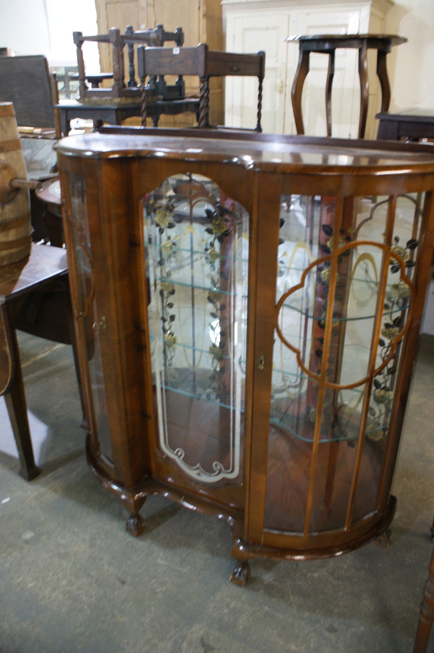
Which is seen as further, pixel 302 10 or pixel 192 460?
pixel 302 10

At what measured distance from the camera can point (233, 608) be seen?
1254 millimetres

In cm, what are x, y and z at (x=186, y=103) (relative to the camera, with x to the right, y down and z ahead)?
(-21, -155, 351)

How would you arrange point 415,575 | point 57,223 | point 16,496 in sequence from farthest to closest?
point 57,223
point 16,496
point 415,575

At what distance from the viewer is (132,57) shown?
3.51m

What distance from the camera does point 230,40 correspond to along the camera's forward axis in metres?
3.94

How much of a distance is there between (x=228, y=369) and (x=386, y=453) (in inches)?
17.5

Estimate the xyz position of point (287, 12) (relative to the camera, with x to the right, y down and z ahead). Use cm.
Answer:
(51, -227, 364)

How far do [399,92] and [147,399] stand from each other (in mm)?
3731

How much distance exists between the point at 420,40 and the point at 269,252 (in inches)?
148

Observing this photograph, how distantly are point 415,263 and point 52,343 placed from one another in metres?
2.01

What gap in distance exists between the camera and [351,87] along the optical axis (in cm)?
356

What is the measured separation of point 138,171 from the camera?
112 cm

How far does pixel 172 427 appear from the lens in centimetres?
141

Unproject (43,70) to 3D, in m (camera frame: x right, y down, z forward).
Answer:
(-1.20, -1.77, 3.49)

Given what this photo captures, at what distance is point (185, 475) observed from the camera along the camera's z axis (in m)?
1.39

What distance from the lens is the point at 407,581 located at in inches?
51.9

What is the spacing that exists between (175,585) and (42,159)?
10.6 ft

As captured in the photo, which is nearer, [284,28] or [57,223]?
[57,223]

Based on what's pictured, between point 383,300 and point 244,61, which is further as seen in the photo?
point 244,61

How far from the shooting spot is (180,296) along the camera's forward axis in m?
1.25

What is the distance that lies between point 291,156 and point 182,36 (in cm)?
301

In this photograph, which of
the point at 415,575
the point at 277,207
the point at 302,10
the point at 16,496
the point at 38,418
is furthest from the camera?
the point at 302,10
